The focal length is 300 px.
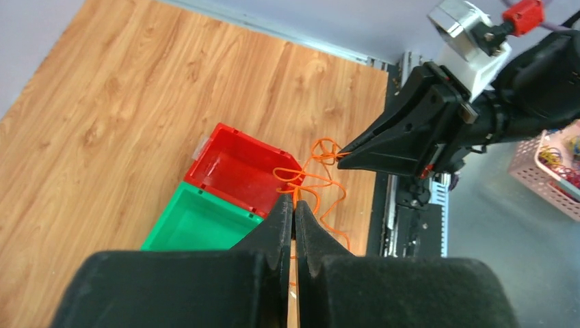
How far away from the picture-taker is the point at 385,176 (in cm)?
62.8

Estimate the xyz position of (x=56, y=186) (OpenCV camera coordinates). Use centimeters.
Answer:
(-41.0, 3.4, 50.1)

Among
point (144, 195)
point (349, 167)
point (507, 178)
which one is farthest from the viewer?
point (507, 178)

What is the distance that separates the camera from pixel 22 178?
1.623 feet

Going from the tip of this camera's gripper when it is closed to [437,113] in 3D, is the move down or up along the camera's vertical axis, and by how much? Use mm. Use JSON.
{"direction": "up", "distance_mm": 65}

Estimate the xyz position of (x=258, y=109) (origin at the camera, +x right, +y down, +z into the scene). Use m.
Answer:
(-0.078, -0.121, 0.623)

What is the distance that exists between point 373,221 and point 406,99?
1.168 feet

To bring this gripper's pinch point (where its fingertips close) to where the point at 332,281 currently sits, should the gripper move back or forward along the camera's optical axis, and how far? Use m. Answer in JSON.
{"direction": "back", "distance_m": 0.114}

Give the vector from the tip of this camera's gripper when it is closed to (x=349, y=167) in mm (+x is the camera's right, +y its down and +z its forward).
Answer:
(57, -19, 160)

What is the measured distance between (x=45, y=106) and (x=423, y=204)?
0.755 m

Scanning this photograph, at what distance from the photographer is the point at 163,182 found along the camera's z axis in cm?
53.6

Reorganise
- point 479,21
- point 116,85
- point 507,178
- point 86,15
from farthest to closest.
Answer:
point 507,178 > point 86,15 > point 116,85 > point 479,21

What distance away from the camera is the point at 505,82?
27.4 cm

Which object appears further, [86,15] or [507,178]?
[507,178]

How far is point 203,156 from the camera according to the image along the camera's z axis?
1.587ft

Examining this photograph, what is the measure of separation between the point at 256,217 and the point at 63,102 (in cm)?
43.6

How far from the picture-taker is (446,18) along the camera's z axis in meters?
0.226

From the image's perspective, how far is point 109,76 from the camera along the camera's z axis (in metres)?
0.587

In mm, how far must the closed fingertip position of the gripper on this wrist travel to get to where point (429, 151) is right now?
190

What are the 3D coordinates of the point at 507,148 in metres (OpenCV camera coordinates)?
(0.516, -0.045, 0.709)

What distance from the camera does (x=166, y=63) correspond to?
2.041 feet

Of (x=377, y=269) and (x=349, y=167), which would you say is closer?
(x=377, y=269)

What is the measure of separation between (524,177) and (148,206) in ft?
2.572

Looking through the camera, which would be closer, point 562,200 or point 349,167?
point 349,167

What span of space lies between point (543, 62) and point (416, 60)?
1.834ft

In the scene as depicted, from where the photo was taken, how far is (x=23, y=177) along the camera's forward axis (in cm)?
49.6

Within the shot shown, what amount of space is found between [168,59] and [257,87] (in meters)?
0.197
